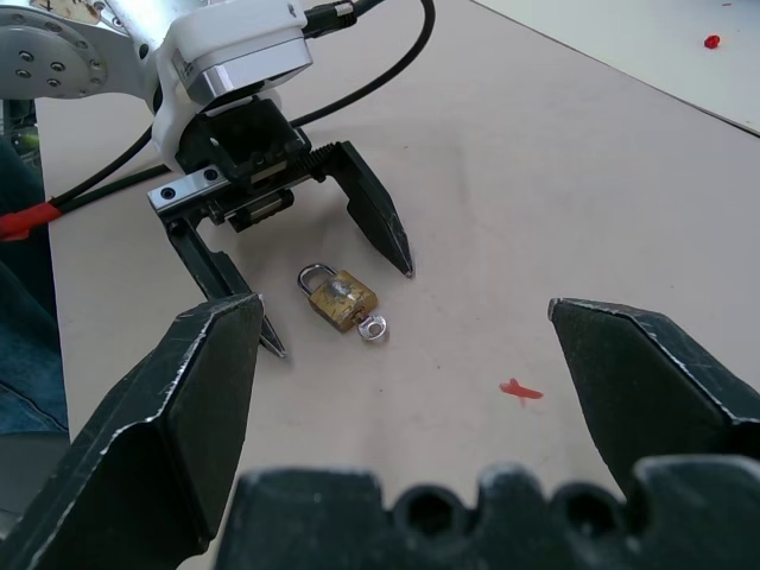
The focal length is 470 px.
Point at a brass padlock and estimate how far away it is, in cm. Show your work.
Position in the image: (344, 302)
Opposite edges: (328, 321), (359, 282)
Size in pixels = sqrt((359 - 328)**2 + (321 - 282)**2) = 50 px
True size ~ 2.4 cm
Depth = focal length * true size / size in pixels = 470 * 2.4 / 50 = 22.6 cm
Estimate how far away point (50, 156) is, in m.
0.329
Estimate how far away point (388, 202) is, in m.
0.232
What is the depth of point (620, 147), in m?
0.281
